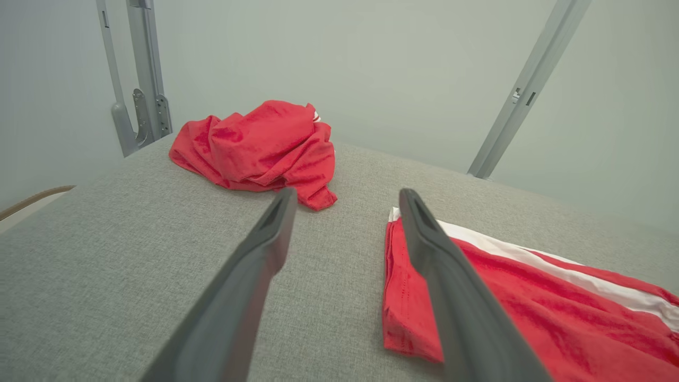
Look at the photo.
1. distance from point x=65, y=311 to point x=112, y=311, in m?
0.030 m
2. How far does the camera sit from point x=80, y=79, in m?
0.537 m
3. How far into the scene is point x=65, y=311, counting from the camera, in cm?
16.5 cm
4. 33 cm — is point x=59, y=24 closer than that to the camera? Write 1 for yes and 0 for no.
0
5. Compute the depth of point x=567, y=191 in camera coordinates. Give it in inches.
29.9 in
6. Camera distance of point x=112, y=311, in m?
0.172 m
